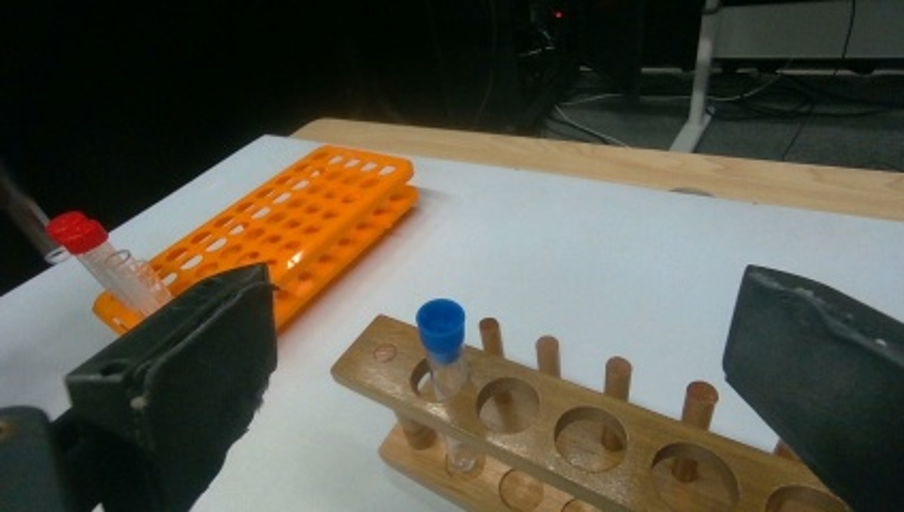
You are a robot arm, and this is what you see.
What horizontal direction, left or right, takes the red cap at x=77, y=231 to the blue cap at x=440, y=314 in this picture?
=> right
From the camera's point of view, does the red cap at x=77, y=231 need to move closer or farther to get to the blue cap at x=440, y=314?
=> closer
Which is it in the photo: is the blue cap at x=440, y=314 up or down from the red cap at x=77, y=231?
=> down
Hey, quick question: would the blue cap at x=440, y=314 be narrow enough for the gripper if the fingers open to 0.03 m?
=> yes
